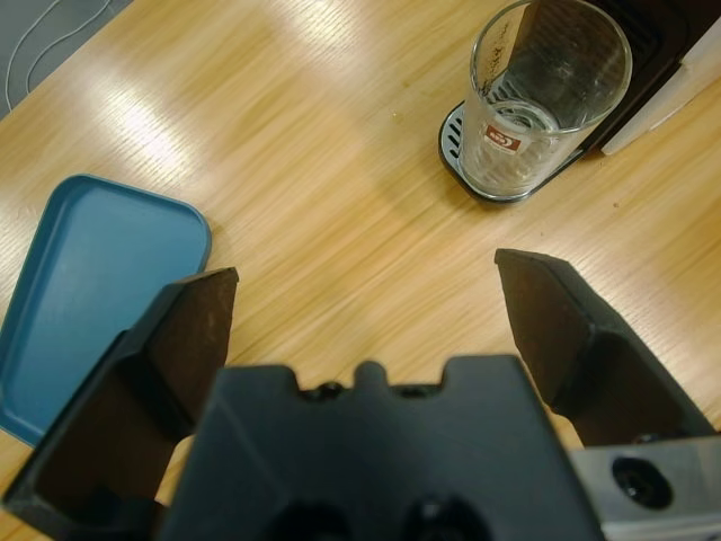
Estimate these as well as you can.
**Question:** Can you tell how far point [131, 238] is from the camera?
**Answer:** 0.298 m

**Question:** What's the z-distance of point [687, 176] from the camera?
**Answer:** 0.240 m

**Question:** Distance of point [278, 515] from the lens?
**Answer:** 0.040 m

